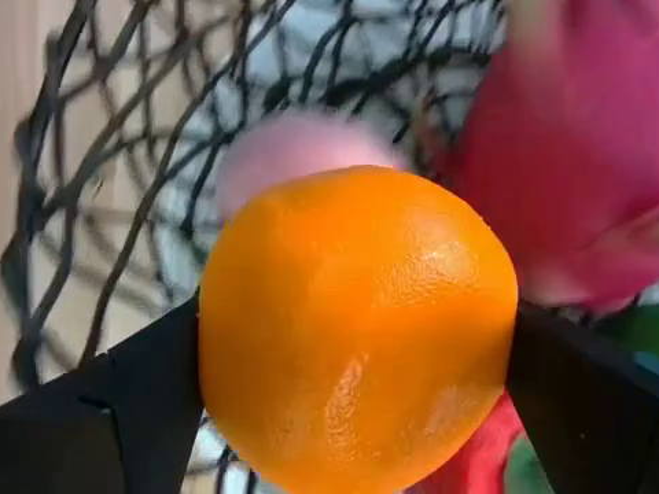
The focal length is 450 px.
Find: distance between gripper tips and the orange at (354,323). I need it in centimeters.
3.3 cm
